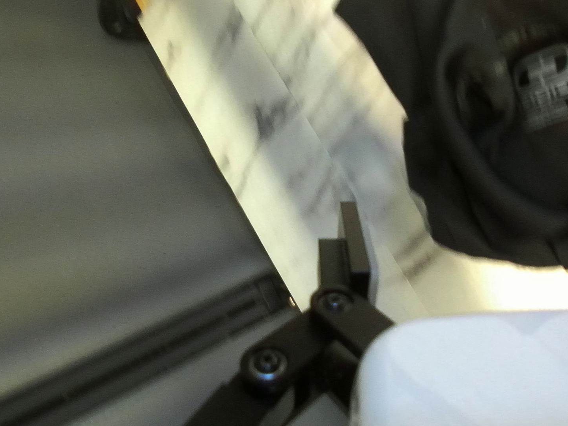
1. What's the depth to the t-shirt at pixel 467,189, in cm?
28.8 centimetres
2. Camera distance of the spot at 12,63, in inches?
21.0 inches
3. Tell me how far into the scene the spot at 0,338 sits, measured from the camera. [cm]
35.9 centimetres
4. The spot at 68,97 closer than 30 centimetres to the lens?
no
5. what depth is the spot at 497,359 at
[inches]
2.6 inches
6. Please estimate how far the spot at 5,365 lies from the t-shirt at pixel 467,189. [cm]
38.3 centimetres
